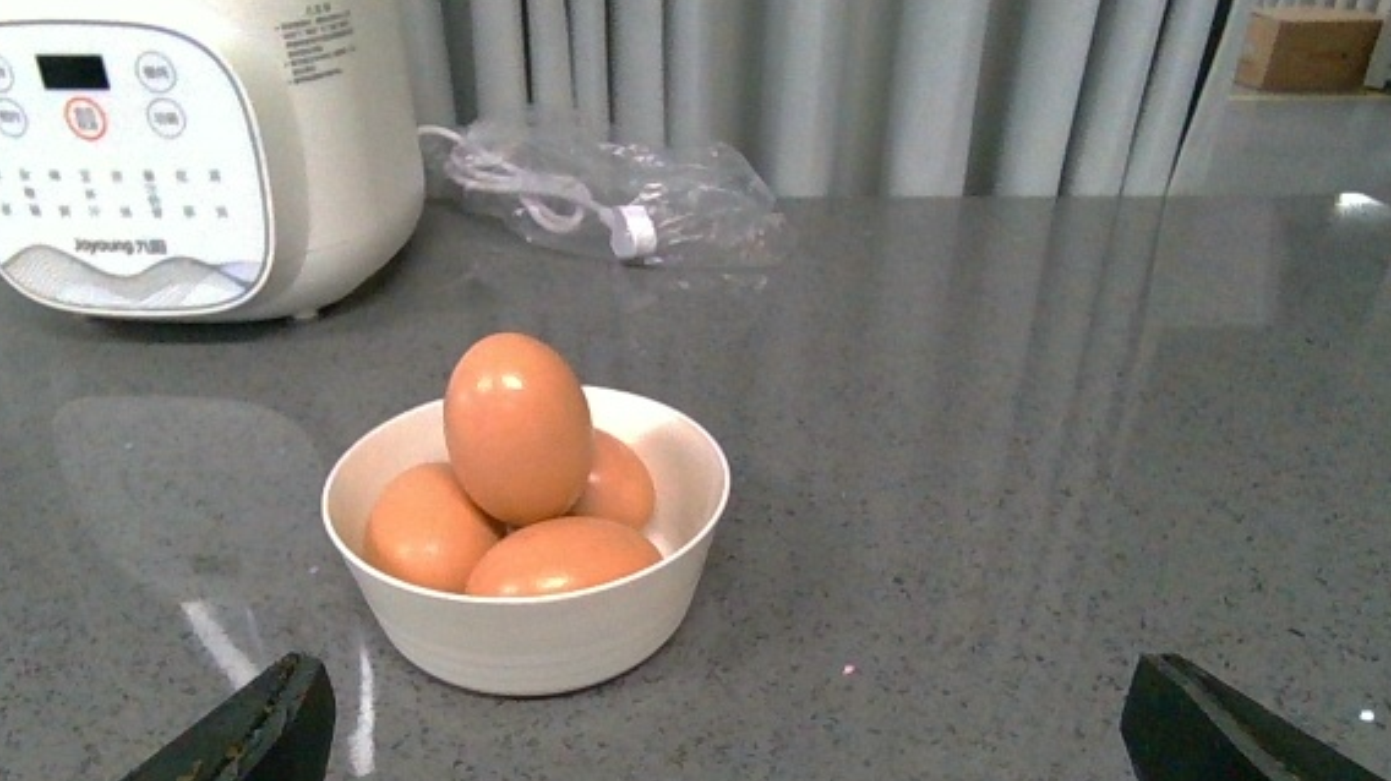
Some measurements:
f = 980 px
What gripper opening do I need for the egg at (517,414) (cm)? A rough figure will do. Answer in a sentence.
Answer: A grasp on the egg at (517,414) requires a jaw opening of about 4 cm.
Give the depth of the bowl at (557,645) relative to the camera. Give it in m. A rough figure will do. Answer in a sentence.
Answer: The z-distance from the camera to the bowl at (557,645) is 0.25 m.
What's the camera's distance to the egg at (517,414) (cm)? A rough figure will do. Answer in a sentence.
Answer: The z-distance from the camera to the egg at (517,414) is 26 cm.
